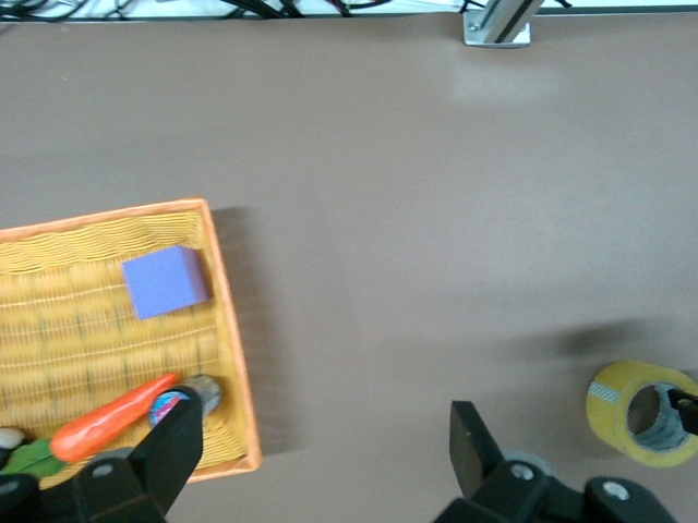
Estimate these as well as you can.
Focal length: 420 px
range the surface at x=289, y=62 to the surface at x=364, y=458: 0.476 m
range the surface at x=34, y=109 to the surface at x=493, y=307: 0.586 m
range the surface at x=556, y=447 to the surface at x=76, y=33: 0.751 m
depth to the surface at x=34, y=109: 0.487 m
